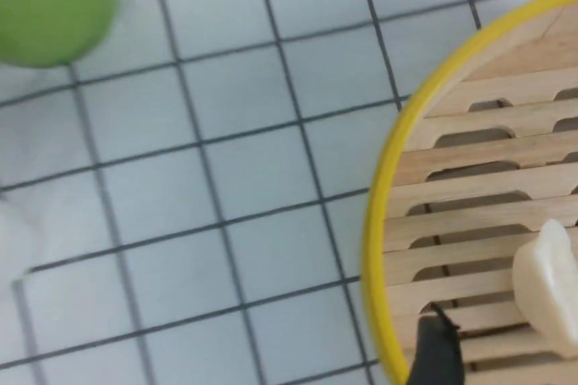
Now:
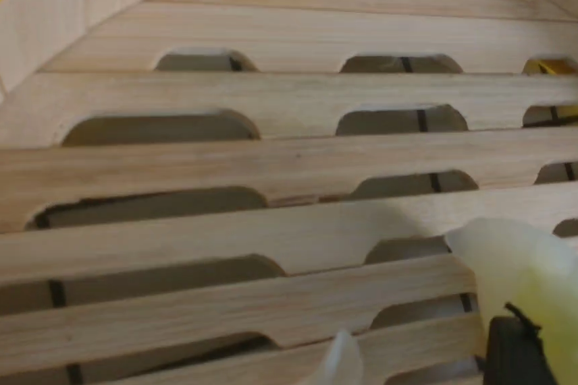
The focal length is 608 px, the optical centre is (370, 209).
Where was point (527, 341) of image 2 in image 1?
on the gripper
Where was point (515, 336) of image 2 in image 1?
on the gripper
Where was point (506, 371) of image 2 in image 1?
on the gripper
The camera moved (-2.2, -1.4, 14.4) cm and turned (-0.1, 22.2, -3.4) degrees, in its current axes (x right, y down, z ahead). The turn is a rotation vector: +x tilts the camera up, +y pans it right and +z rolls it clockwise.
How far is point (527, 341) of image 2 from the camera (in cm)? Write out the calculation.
Same point in image 1: it moves with the camera, so can't triangulate
Estimated depth ≈ 10.3 cm
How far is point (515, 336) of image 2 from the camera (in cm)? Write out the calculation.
Same point in image 1: it moves with the camera, so can't triangulate
Estimated depth ≈ 10.4 cm
